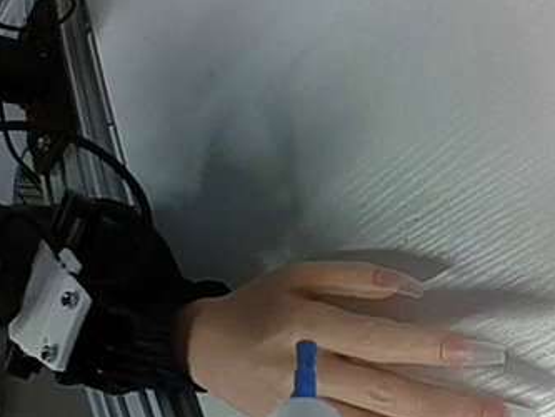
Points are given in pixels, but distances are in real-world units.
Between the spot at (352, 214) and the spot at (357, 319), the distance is 2.7 in.
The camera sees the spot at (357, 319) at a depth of 9.5 in.
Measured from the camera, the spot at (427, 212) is 10.4 in away.
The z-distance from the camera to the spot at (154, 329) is 11.8 in.
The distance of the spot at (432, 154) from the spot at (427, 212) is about 1.1 in.
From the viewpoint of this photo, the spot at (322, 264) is 10.7 in away.
